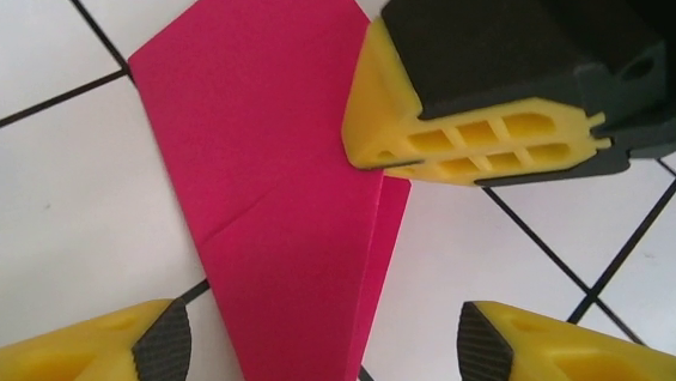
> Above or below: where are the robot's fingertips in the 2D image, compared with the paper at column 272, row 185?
Below.
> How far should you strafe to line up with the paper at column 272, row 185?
Left by 1.7 cm.
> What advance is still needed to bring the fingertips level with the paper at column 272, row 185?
7.0 cm.
